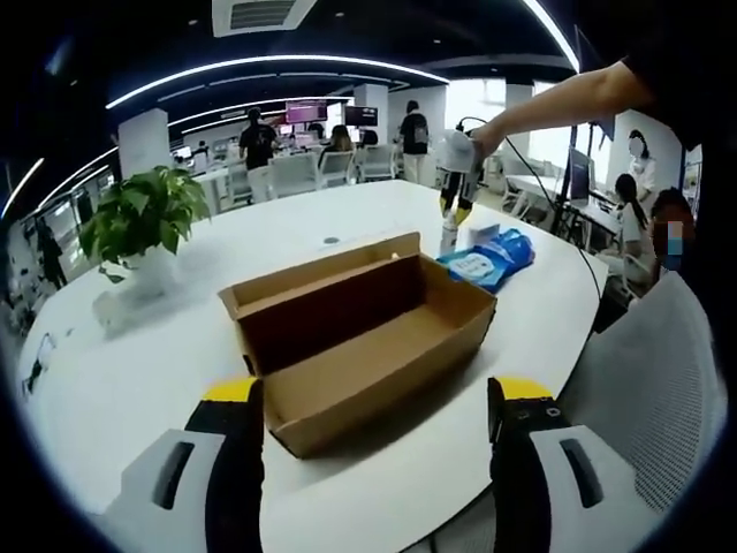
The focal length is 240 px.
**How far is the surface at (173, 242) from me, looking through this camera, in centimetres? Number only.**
34.4

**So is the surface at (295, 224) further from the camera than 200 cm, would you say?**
No

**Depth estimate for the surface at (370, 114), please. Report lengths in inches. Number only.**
134.7

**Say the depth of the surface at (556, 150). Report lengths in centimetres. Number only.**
321.4

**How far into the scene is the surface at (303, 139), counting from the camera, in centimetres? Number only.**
300.7

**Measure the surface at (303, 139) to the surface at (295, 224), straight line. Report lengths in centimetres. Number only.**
299.1

